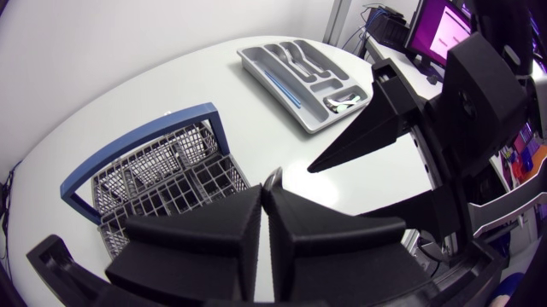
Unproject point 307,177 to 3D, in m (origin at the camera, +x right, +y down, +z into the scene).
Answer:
(0.086, 0.080, 0.387)

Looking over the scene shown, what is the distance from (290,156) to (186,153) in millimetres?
228

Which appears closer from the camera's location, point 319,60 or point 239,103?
point 239,103

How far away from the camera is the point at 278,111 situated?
49.4 centimetres

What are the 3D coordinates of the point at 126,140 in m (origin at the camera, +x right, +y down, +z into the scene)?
(-0.128, 0.001, 0.146)

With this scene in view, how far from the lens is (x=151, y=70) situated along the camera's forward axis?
562 millimetres

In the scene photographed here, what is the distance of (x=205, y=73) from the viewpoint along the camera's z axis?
564mm

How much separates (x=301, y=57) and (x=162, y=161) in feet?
1.863

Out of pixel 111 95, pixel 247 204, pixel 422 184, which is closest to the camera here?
pixel 247 204

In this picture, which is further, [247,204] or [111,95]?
[111,95]

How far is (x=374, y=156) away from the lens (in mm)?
439

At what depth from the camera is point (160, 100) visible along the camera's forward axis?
479 mm

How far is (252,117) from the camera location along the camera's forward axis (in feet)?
1.546

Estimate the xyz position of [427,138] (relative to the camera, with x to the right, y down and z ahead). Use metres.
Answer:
(0.102, 0.000, 0.090)

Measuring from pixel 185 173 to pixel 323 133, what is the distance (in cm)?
34.1

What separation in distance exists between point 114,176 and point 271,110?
0.384 metres

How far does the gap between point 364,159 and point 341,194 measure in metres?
0.124

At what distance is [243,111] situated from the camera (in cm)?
48.1

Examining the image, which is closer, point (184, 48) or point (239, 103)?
point (239, 103)

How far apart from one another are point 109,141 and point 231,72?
41.2cm

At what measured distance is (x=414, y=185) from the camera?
395 millimetres

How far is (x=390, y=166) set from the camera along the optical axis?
42.4 cm

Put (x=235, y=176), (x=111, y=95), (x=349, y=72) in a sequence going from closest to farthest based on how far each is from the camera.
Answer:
(x=235, y=176)
(x=111, y=95)
(x=349, y=72)
